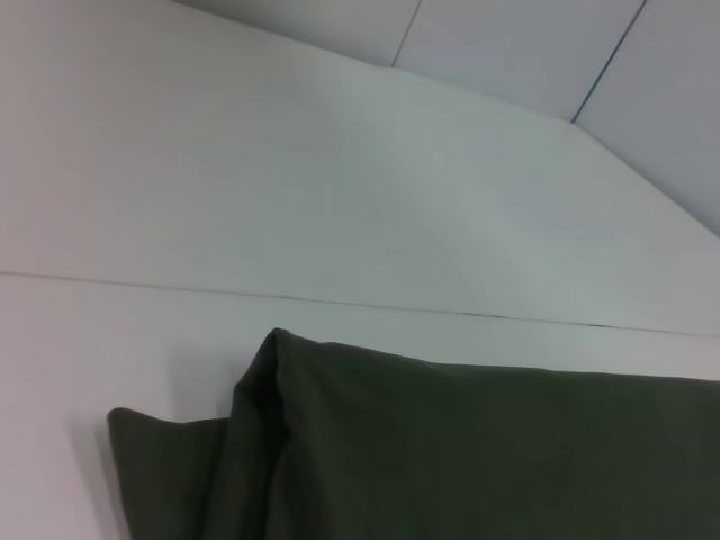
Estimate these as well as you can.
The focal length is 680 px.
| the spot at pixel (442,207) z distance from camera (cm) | 65.3 |
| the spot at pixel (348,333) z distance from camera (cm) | 41.9 |
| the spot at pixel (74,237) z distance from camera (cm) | 39.2 |
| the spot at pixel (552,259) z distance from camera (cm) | 65.6 |
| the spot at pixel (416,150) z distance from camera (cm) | 76.6 |
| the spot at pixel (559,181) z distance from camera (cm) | 89.1 |
